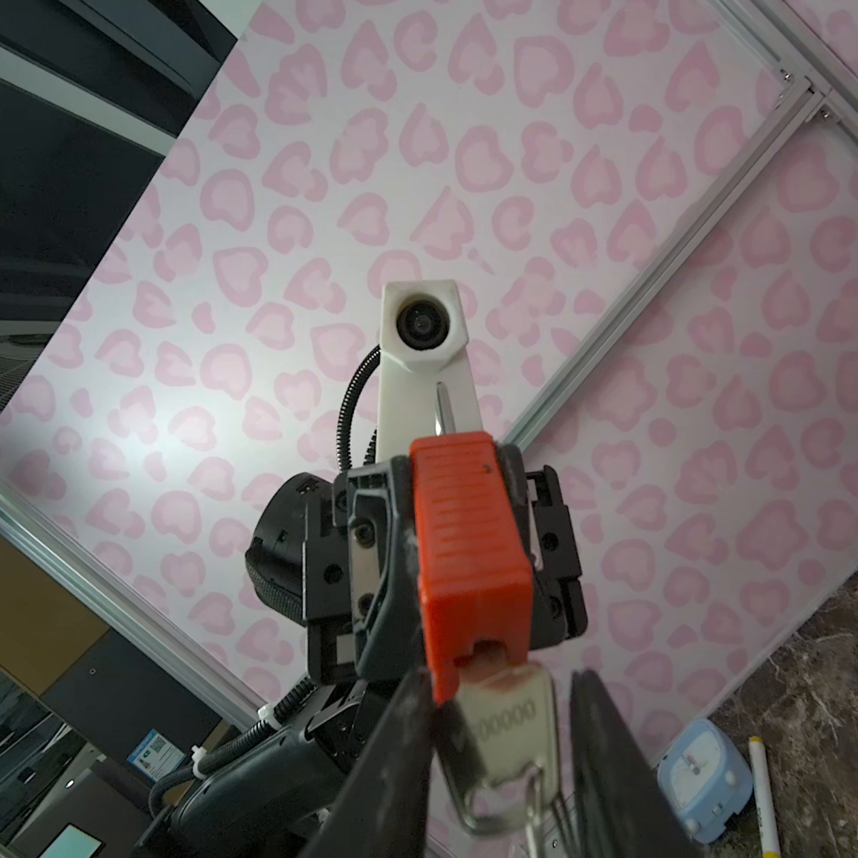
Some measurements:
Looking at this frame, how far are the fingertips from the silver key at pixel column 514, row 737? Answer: Approximately 9 millimetres.
